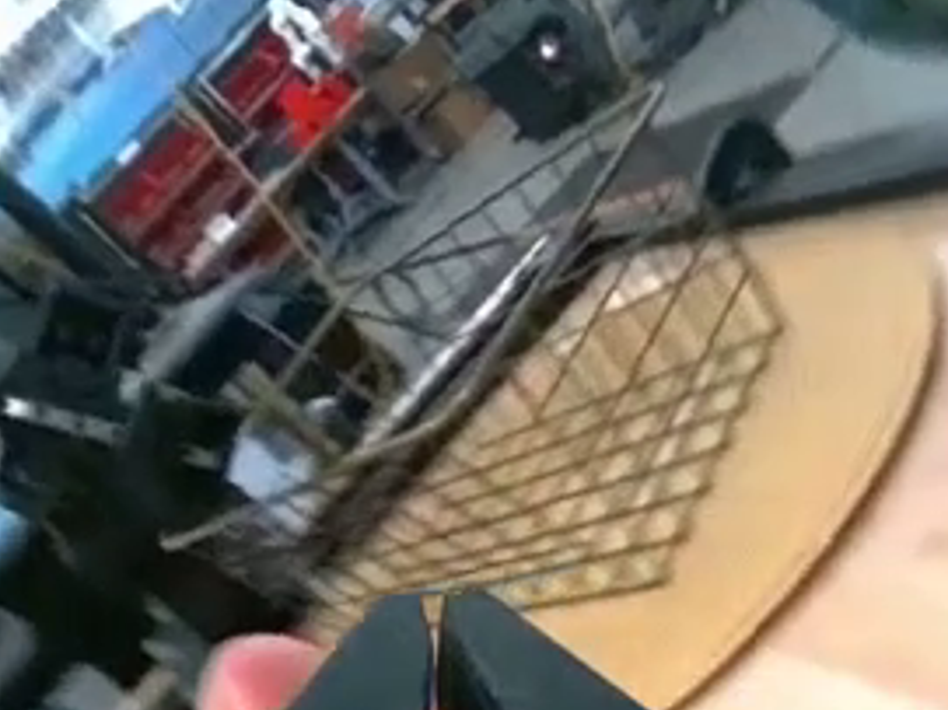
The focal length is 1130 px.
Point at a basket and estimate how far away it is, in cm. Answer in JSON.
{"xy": [505, 393], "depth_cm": 76.7}
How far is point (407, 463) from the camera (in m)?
0.813
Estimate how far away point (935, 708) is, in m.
0.309
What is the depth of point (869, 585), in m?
0.365
